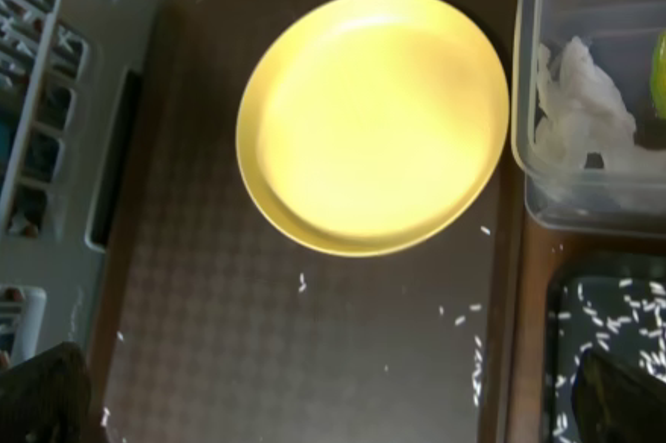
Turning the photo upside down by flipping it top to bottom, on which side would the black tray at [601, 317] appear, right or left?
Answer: Right
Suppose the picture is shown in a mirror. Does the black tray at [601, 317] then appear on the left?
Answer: Yes
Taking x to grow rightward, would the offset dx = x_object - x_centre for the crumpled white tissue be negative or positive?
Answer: Positive
